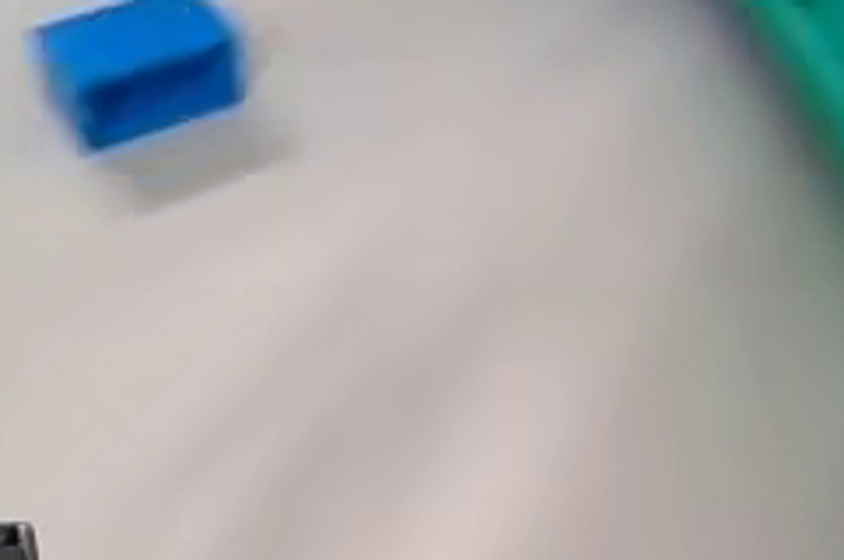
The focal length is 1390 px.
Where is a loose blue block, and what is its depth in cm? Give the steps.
Location: (138, 68)
Edge pixels: (124, 0), (167, 130)
Apparent span = √((167 - 124)² + (130 - 0)²) = 137 px
Real span ≈ 2.4 cm
Distance from the camera = focal length · real span / apparent span = 1390 · 2.4 / 137 = 24.4 cm
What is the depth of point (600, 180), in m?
0.258
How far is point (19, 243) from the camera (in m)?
0.246
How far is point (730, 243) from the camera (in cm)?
24.6
